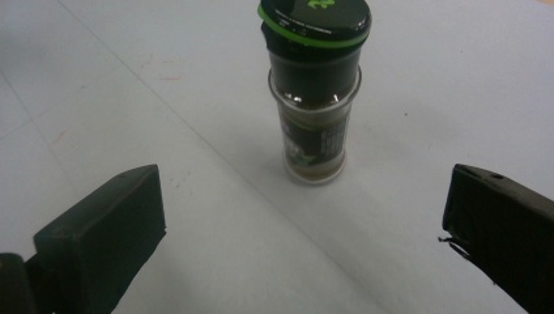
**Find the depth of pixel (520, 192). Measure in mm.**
Somewhere near 70 mm.

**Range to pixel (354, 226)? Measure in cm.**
Looks like 16.8 cm.

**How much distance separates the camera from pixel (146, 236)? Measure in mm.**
81 mm.

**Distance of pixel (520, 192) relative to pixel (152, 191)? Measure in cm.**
9.8 cm or so.

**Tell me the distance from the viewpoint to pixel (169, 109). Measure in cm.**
The camera is 23.4 cm from pixel (169, 109).

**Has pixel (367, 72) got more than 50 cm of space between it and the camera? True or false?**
False.

